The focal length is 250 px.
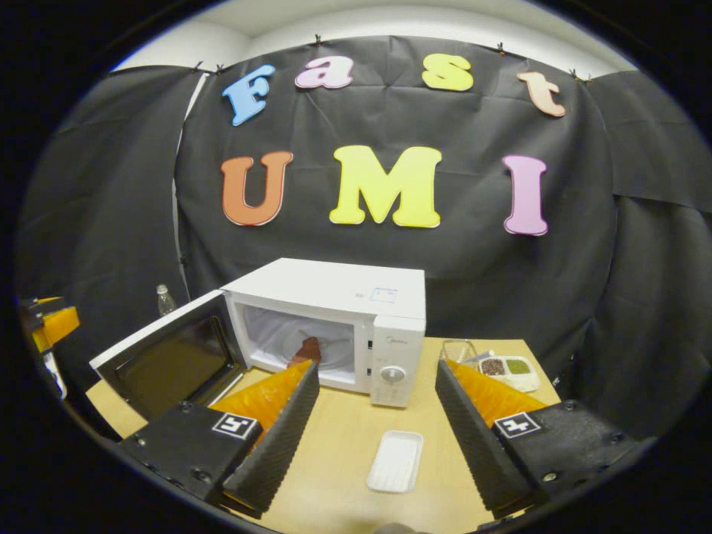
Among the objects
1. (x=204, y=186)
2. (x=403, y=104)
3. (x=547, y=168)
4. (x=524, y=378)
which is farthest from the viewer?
(x=204, y=186)

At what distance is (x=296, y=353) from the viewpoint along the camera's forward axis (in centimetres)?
55.3

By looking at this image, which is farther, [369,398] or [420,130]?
[420,130]

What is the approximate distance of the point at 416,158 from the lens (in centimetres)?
71.4

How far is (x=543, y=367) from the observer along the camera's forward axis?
73.6cm

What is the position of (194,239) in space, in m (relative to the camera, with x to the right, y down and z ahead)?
(-0.684, -0.134, 0.858)

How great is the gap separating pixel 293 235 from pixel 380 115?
1.910 feet

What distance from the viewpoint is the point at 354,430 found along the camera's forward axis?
363 millimetres

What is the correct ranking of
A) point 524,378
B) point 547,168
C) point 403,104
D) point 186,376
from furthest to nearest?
point 403,104
point 547,168
point 524,378
point 186,376

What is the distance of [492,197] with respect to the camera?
66.3cm

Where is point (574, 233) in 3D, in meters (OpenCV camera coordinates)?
(0.768, -0.142, 0.592)

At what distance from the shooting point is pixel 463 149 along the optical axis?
66.3 centimetres

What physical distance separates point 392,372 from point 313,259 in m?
0.574

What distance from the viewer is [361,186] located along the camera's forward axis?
2.540 ft

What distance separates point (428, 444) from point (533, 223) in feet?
2.519

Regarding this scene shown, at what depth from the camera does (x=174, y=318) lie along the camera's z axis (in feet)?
1.074

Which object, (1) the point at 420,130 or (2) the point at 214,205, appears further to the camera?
(2) the point at 214,205

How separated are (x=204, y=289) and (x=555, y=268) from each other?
4.535 feet

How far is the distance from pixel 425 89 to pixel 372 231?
2.127ft

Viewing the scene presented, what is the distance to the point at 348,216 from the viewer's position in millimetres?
804

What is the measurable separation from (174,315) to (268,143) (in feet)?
2.468

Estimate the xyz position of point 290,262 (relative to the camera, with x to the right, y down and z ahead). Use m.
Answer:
(-0.195, -0.017, 0.700)

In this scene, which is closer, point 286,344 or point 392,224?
point 286,344
